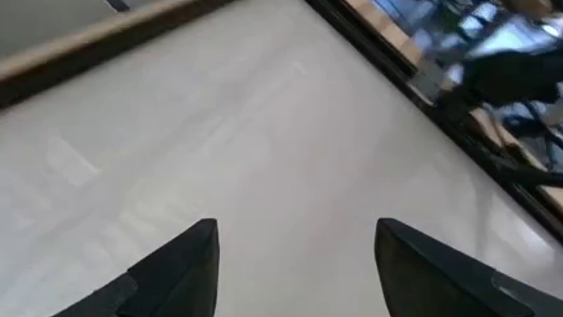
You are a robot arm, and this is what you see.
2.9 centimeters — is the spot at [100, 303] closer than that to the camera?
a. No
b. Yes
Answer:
a.
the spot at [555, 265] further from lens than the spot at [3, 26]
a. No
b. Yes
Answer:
a.
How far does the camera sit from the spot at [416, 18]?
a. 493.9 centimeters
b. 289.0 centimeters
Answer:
b.
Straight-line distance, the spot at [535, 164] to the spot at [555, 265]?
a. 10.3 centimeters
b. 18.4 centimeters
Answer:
b.
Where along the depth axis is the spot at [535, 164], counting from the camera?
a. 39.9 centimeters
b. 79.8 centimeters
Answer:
b.
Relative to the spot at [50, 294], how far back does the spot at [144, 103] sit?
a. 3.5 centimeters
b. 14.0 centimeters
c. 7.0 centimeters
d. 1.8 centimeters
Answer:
b.
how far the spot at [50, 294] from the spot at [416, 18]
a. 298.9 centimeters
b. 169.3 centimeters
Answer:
a.
